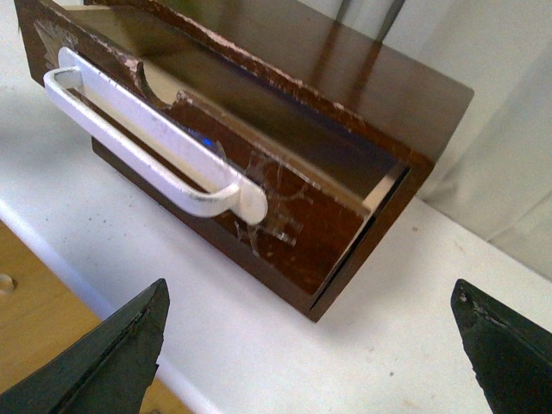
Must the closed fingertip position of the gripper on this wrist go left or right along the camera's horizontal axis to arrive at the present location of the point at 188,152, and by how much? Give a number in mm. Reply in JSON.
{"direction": "left", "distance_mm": 65}

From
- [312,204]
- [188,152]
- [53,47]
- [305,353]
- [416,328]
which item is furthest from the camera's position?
[416,328]

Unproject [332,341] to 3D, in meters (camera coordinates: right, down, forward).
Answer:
(0.057, 0.132, 0.346)

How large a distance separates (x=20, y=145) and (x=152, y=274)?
0.245 meters

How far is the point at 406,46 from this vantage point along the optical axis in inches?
18.69

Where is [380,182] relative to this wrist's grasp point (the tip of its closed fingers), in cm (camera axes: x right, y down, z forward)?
(6.5, -4.2, 13.9)

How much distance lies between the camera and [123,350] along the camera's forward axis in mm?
75

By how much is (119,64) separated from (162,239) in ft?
0.627

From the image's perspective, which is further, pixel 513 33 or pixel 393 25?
pixel 393 25

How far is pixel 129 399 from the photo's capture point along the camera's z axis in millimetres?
79

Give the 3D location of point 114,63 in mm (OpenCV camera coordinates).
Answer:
(-113, -103, 238)

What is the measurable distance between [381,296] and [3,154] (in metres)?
0.474

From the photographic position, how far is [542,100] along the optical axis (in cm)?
43.0

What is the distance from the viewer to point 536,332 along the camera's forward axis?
7.6 centimetres

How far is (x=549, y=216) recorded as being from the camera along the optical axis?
0.485 metres

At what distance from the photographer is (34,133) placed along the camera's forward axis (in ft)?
1.414

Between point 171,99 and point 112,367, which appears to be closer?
point 112,367

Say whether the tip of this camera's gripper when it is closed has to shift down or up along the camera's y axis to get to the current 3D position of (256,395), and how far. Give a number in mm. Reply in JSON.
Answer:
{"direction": "down", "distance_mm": 132}

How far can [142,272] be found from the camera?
0.337 meters

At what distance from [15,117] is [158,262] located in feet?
0.964

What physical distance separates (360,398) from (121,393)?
29.2cm

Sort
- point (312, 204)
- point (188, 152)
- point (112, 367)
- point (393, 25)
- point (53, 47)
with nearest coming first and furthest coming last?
point (112, 367)
point (312, 204)
point (188, 152)
point (53, 47)
point (393, 25)

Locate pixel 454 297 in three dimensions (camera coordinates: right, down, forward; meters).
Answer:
(0.052, 0.026, 0.100)

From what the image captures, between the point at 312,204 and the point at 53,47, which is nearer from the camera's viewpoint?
the point at 312,204

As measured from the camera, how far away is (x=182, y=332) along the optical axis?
1.003ft

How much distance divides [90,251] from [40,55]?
0.178m

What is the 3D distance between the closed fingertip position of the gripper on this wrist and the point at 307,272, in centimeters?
12.2
